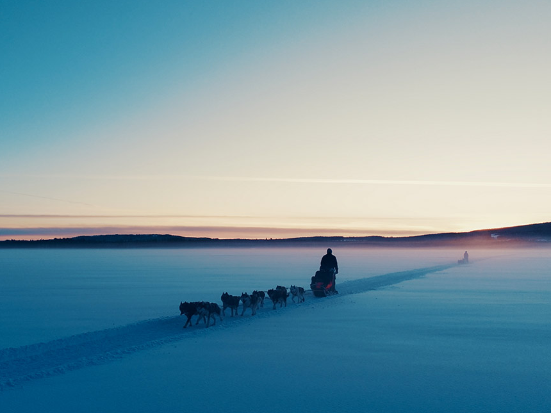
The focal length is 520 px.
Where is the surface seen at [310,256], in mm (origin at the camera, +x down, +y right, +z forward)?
(4861, 3365, 50165)

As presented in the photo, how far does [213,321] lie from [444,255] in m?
49.2

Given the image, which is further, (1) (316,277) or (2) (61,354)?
(1) (316,277)

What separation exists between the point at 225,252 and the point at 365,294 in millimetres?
54035

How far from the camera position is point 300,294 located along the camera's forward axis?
14.2m

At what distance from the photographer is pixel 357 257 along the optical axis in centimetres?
4896

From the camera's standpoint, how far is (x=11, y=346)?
7594mm

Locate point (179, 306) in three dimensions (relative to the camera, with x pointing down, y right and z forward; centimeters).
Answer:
(243, -234, 1242)

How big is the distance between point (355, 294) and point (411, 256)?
37778 millimetres

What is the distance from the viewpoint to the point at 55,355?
23.4 feet

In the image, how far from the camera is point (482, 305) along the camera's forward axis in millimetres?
13146

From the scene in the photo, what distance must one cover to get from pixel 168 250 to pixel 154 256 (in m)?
28.9

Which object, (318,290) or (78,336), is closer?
(78,336)

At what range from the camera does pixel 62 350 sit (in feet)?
24.5

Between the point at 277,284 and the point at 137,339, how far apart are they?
427 inches

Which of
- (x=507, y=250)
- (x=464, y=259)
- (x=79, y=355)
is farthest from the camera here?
(x=507, y=250)

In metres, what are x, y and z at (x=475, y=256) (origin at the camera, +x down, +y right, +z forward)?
(5.21, 20.72, 54.32)

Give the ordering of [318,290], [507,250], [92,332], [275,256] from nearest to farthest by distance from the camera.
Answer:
[92,332] < [318,290] < [275,256] < [507,250]

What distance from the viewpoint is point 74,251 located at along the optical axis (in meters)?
69.9

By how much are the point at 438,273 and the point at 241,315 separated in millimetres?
16981

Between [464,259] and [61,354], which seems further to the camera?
[464,259]

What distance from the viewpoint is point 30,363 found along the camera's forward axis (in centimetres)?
670

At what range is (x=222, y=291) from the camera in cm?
1559
